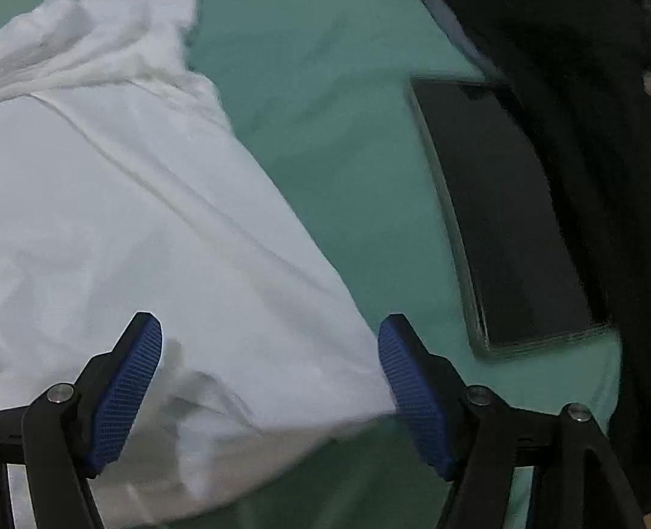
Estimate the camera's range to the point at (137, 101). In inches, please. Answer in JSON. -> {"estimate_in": 7.3}
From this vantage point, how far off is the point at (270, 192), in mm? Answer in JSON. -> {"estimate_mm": 157}
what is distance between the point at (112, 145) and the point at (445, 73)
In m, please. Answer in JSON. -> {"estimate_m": 0.206}
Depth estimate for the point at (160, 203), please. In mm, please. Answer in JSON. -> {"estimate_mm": 153}
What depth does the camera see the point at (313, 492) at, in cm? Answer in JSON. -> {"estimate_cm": 10.9}
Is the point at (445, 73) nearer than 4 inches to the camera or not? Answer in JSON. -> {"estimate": false}
